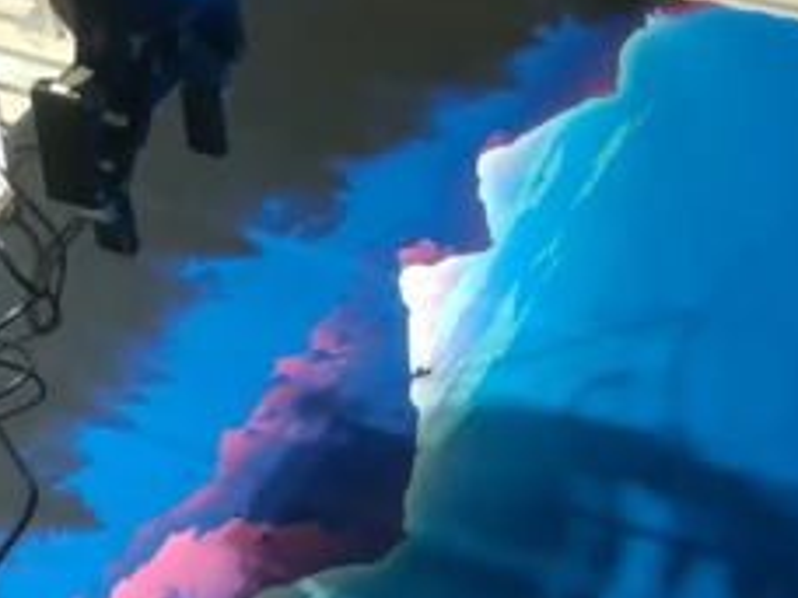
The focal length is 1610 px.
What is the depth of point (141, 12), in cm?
71.6
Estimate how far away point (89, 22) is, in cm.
72.2
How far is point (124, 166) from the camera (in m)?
0.767
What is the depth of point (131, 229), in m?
0.793
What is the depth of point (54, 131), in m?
0.736
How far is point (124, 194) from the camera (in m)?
0.778
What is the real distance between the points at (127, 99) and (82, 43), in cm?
3.5
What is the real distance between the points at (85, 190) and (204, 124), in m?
0.122
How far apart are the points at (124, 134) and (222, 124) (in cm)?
9.5
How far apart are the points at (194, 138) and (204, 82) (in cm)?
3.8
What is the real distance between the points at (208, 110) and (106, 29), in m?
0.121
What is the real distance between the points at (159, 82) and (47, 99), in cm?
6.0
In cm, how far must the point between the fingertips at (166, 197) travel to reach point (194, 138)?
4.4
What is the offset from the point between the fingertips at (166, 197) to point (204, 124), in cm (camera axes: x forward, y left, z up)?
1.1, -1.9, 4.1
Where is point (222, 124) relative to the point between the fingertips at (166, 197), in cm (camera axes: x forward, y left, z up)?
0.7, -2.8, 4.0
